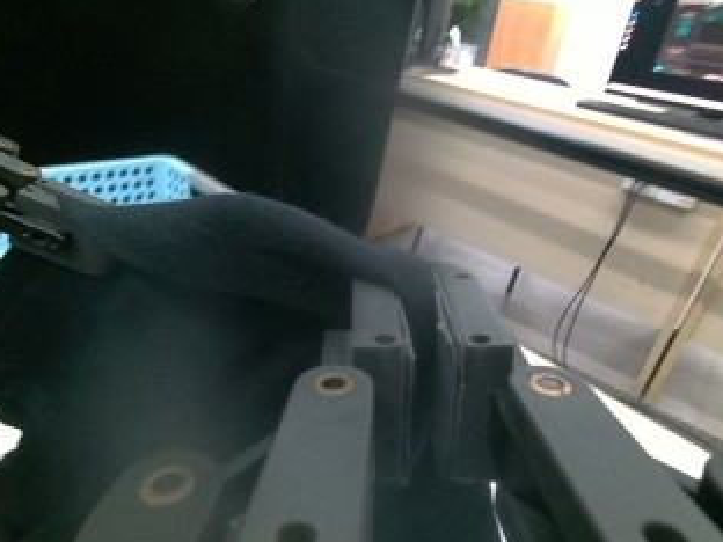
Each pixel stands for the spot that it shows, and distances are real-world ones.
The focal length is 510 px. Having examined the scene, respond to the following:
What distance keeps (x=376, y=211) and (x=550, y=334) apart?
0.77 m

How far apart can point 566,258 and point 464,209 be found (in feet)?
1.18

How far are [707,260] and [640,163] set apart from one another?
51.8 centimetres

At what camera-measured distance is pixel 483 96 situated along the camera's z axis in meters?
1.47

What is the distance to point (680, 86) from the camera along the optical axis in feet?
4.86

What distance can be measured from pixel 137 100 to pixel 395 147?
0.85 m

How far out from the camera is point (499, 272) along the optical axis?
210.5 centimetres

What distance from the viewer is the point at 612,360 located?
165.9 cm

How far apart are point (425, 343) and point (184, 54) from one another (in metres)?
1.38

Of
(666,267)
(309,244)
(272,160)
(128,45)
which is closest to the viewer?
(309,244)

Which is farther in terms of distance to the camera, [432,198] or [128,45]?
[432,198]

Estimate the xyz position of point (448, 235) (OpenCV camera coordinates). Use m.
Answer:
(0.299, -0.123, 1.733)

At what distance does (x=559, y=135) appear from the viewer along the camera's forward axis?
3.380 feet

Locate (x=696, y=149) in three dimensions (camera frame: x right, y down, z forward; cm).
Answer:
(79.8, -29.0, 118.6)

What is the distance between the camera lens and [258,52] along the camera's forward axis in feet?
4.67

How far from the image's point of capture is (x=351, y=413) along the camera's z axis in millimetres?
63

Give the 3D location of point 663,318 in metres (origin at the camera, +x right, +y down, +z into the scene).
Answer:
(0.840, 0.132, 1.384)

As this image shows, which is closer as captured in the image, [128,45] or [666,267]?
[128,45]

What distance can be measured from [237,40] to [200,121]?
23.9cm

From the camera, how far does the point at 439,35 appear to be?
1.82 metres

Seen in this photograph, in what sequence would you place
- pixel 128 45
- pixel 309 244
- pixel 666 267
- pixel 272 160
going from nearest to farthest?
pixel 309 244
pixel 128 45
pixel 666 267
pixel 272 160

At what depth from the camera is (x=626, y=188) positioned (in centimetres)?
132.7

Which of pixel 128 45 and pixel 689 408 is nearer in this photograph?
pixel 128 45
